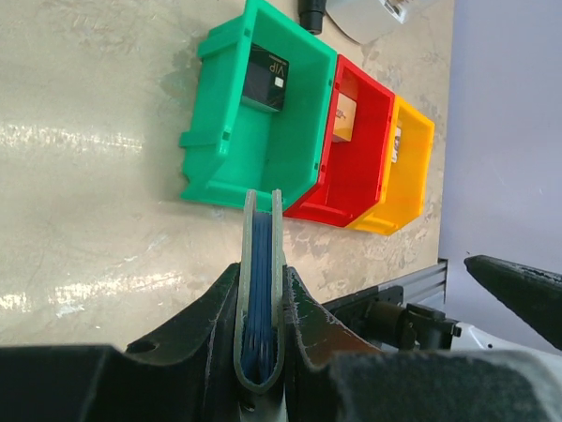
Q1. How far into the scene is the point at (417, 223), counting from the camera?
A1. roughly 27.7 in

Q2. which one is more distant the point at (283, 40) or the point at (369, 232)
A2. the point at (369, 232)

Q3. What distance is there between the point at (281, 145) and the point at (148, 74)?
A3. roughly 6.0 in

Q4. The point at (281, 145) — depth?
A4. roughly 16.0 in

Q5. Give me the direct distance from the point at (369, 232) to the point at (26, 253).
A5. roughly 18.2 in

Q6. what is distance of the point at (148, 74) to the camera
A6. roughly 12.9 in

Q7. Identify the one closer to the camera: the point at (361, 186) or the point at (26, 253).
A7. the point at (26, 253)

